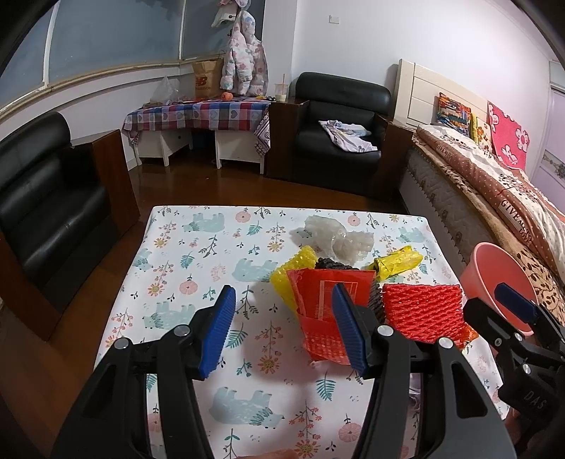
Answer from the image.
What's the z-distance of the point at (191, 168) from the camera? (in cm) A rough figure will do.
159 cm
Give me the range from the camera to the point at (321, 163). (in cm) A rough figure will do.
132 cm
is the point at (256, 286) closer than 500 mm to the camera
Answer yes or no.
Yes
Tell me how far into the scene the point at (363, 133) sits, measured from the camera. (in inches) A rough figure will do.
53 in
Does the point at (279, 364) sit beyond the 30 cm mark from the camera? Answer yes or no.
No
